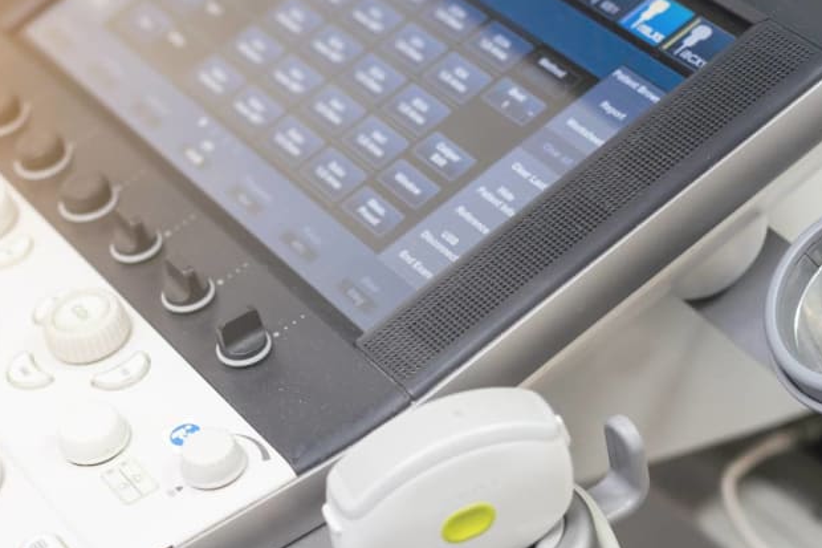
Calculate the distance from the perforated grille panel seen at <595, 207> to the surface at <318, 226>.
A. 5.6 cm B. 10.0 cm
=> B
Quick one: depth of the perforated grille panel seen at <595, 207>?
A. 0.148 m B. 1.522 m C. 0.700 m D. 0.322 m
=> C
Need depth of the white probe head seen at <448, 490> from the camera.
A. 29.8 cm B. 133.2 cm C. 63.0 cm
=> C
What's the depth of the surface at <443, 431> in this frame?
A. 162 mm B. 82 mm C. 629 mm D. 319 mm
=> C
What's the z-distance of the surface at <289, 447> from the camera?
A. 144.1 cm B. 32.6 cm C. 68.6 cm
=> C
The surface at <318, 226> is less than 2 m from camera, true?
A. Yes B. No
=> A
